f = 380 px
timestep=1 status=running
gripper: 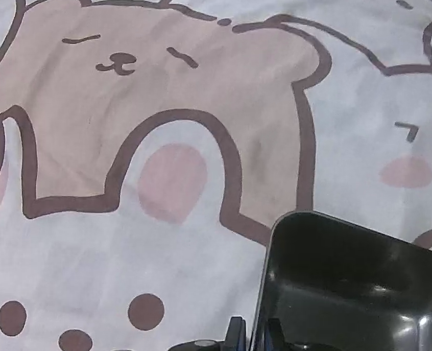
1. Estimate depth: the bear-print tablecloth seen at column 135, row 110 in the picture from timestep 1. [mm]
283 mm from the camera.
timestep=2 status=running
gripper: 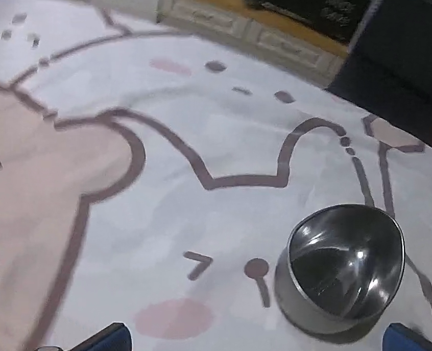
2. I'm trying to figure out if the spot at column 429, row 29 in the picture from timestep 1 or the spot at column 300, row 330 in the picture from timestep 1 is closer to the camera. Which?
the spot at column 300, row 330 in the picture from timestep 1
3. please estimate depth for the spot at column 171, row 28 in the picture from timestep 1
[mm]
345 mm, roughly.
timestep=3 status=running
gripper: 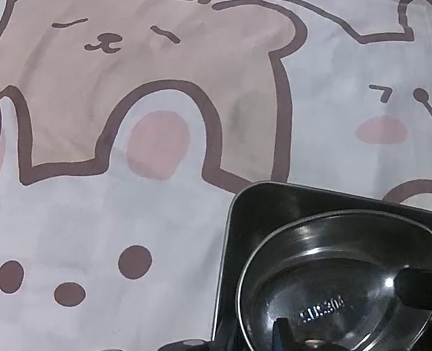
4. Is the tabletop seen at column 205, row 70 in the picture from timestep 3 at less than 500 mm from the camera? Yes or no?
Yes.
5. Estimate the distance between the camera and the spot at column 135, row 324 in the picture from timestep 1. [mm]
198 mm, roughly.
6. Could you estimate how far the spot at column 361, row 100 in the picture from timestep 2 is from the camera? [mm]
It's roughly 1105 mm from the lens.
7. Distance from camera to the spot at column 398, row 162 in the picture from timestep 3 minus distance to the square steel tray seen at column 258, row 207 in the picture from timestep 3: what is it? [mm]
It's 87 mm farther away.
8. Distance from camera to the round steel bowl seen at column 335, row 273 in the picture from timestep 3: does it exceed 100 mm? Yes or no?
Yes.
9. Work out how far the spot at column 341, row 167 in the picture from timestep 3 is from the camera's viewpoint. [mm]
266 mm or so.
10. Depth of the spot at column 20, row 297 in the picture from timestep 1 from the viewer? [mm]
Depth: 201 mm.
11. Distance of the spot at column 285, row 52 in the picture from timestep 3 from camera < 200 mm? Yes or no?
No.
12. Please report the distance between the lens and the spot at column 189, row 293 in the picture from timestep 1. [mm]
Depth: 209 mm.
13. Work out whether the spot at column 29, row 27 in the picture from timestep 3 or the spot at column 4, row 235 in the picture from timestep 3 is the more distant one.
The spot at column 29, row 27 in the picture from timestep 3 is the more distant one.
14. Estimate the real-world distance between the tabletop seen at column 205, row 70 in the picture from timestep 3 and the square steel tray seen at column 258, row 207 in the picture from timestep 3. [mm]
approx 165 mm
